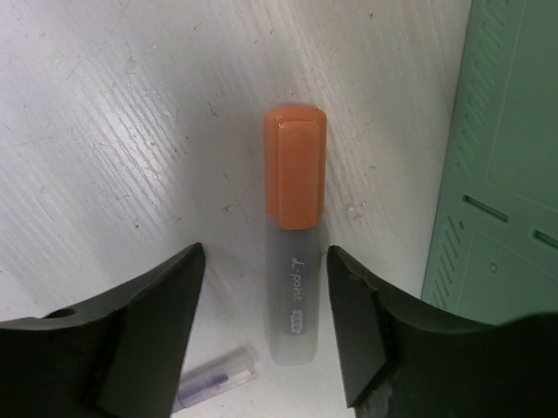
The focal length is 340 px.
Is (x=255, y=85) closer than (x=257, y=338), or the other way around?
(x=255, y=85)

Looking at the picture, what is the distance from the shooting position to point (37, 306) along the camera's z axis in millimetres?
150

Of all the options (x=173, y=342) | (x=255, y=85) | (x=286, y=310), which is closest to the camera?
(x=173, y=342)

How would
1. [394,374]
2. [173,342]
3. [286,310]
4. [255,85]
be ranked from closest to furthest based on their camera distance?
1. [394,374]
2. [173,342]
3. [255,85]
4. [286,310]

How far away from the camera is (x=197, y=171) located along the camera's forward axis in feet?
0.45

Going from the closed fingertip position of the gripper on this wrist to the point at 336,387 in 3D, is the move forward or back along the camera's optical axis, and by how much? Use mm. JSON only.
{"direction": "forward", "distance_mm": 39}

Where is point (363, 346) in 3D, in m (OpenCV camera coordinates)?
(0.021, 0.034, 0.086)

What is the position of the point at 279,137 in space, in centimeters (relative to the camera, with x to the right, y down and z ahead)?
(0.0, -2.7, 12.0)

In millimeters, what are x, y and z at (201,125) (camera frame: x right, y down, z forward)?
(-29, -34, 130)

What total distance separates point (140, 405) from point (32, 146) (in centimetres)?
10.2

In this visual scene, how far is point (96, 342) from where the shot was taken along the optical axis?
0.06 m

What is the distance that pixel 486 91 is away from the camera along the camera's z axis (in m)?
0.12

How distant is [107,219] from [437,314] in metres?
0.12

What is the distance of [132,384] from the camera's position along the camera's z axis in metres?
0.08

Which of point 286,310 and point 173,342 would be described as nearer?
point 173,342

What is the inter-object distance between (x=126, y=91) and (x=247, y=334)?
0.394 feet

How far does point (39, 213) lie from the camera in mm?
135

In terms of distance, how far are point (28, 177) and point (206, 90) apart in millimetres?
76

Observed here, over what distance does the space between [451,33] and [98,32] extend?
5.00 inches

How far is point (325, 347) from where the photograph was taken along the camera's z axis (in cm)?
17.7

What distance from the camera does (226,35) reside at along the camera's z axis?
0.12 m

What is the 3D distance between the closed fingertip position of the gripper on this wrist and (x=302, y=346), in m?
0.05

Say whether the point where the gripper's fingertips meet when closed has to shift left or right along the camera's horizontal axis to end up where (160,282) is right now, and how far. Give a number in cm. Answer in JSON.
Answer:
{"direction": "left", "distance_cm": 2.8}

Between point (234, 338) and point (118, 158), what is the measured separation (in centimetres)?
9.9

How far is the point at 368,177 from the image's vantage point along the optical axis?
0.14m

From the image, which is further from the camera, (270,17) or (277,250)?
(277,250)

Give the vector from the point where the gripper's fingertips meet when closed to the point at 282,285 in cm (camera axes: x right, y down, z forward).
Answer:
(0.8, 1.5, 0.2)
